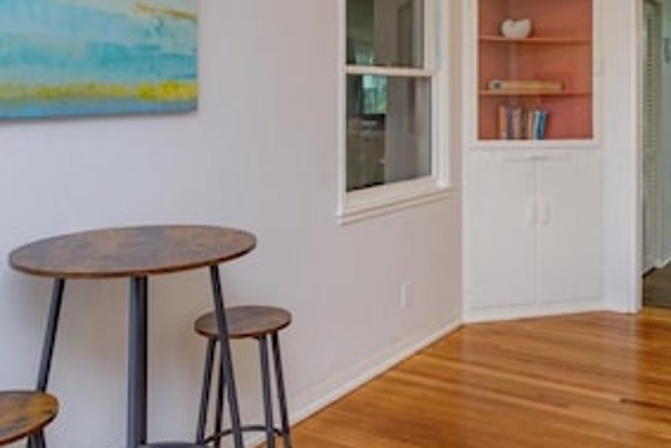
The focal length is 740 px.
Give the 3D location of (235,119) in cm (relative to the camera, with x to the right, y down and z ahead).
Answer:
(-37, -41, 289)

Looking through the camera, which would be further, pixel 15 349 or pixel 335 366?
pixel 335 366

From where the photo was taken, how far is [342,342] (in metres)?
3.57

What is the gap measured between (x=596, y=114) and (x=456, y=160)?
38.9 inches

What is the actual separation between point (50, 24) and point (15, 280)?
28.5 inches

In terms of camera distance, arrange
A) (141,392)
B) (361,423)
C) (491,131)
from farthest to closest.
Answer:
(491,131) → (361,423) → (141,392)

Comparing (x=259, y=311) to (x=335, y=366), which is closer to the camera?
(x=259, y=311)

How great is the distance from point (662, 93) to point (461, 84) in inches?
101

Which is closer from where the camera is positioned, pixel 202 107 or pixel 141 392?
pixel 141 392

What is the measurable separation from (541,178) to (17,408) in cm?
329

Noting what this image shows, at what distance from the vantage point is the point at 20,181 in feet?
7.39

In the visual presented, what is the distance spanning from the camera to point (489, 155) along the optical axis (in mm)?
4397

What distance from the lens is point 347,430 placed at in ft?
10.5

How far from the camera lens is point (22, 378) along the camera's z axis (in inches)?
92.0

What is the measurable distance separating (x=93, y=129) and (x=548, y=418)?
6.95 ft

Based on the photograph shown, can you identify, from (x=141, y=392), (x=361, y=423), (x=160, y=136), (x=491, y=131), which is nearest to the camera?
(x=141, y=392)

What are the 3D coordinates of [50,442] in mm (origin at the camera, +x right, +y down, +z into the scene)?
(-802, 618, 2442)

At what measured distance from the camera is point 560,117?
4.62 m

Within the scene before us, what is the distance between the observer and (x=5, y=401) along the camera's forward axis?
1.98 m

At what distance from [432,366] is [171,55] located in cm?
212

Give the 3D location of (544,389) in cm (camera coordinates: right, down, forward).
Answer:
(98, 77, 344)

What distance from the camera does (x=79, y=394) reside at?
2501 millimetres

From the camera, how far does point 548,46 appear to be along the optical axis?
4.60 m
